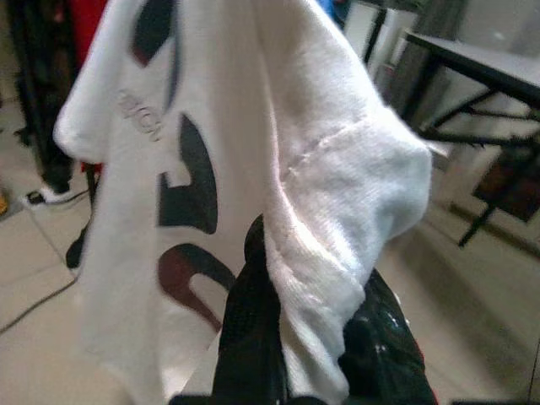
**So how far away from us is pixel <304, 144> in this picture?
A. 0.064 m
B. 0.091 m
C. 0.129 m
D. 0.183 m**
A

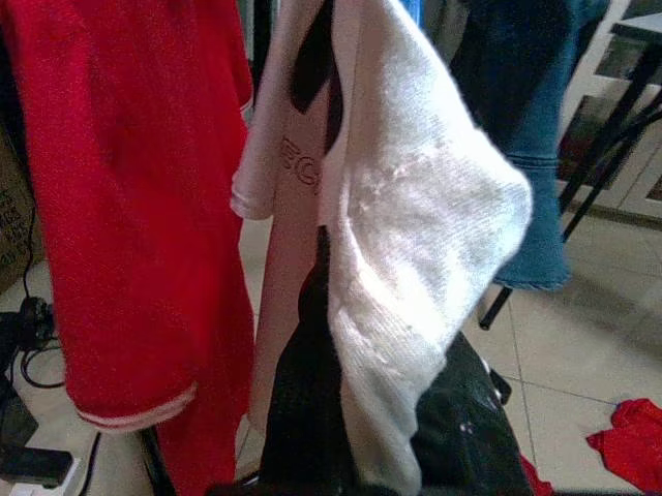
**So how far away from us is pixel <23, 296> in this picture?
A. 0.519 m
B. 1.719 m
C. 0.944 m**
C

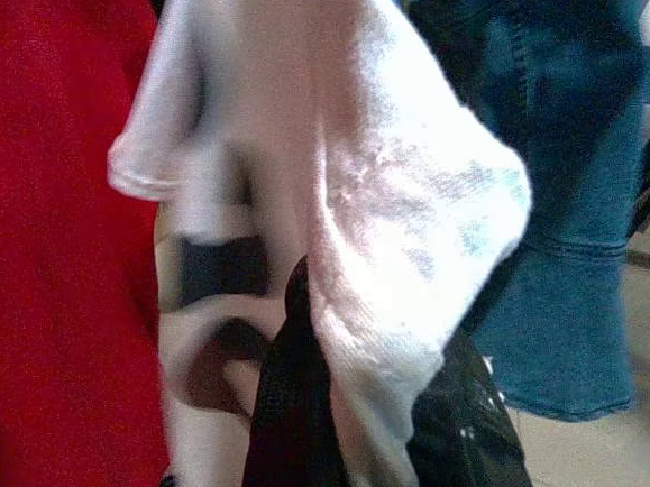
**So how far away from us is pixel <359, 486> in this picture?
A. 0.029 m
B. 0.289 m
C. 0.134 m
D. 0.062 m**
D

